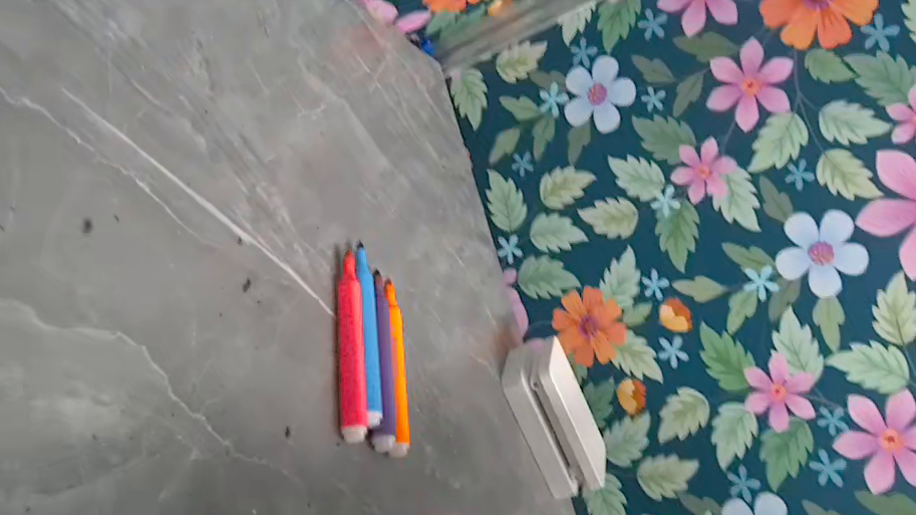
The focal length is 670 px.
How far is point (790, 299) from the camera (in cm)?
74.4
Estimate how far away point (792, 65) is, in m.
0.759
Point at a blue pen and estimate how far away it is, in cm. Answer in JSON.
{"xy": [367, 290], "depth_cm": 46.3}
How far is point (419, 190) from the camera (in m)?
0.648
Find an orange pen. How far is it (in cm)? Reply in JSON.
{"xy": [401, 429], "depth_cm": 44.5}
